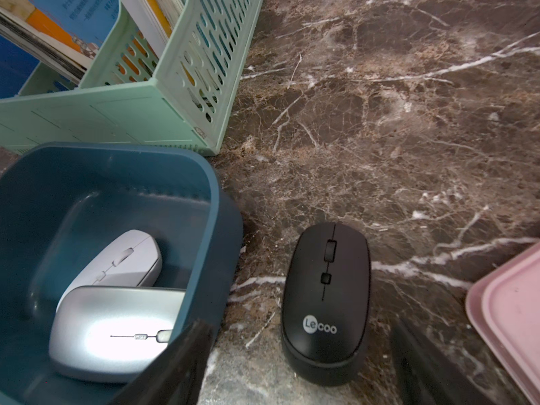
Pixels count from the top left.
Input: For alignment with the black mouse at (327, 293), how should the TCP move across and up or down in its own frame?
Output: 0.7 inches right, 1.0 inches down
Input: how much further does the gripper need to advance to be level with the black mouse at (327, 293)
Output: 1.7 inches
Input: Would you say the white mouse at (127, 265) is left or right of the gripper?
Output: Left
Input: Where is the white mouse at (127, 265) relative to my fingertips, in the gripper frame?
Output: 5.7 inches left, 1.6 inches down, 3.3 inches forward
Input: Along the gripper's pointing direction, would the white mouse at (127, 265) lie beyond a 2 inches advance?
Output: Yes
